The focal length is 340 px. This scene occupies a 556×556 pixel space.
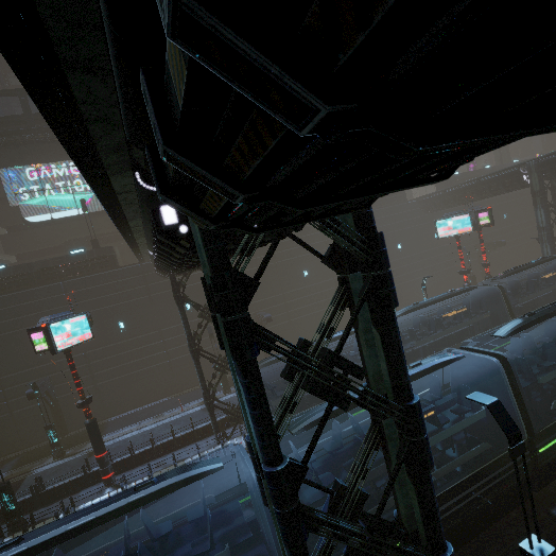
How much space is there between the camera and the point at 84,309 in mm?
27963

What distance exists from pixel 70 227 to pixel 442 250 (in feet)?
140

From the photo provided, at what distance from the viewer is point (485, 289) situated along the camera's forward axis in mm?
20753

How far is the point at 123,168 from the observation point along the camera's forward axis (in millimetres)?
6724

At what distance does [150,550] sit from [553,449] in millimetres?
12645

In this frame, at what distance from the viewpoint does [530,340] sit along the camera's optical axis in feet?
43.4

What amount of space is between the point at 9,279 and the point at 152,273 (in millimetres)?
10468

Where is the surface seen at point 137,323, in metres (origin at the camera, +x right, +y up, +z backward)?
(-12.16, -3.96, -29.48)

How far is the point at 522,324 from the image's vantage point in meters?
12.1

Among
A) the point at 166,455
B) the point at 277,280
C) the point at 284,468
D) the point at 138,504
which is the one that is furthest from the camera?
the point at 277,280

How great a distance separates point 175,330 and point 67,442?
1136 cm

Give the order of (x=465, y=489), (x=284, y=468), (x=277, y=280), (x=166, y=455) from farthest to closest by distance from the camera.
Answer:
(x=277, y=280) > (x=166, y=455) > (x=465, y=489) > (x=284, y=468)

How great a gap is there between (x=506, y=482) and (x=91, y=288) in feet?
96.0

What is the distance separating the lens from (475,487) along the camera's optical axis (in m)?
9.67

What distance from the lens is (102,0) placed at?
2.24 metres

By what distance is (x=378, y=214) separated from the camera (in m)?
37.9

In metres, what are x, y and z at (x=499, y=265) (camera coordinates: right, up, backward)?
(29.20, 1.53, -44.40)

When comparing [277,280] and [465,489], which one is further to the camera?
[277,280]

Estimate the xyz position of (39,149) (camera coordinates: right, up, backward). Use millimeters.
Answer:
(-19910, 10720, -29138)

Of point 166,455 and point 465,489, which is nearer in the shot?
point 465,489

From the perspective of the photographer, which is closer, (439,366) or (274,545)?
(274,545)

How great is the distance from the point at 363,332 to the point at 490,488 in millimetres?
7873

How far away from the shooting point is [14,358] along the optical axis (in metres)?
26.5
